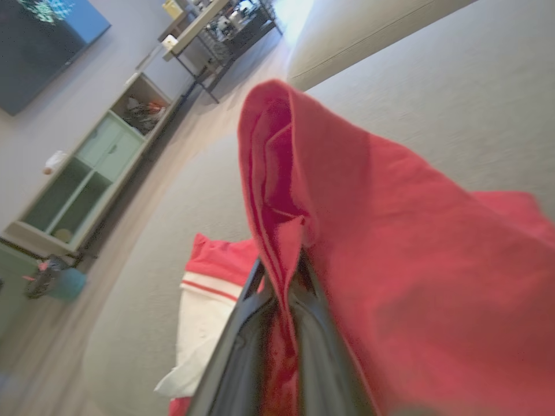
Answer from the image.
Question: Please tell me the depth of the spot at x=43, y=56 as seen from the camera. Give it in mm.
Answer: around 2109 mm

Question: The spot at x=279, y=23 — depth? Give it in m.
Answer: around 2.443 m

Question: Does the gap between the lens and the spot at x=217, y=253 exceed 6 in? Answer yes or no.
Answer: yes

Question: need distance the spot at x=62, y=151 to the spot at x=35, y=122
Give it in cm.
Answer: around 29.6 cm

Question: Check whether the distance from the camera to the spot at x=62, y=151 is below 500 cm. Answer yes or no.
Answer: yes

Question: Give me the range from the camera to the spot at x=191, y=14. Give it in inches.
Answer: around 107.3 in

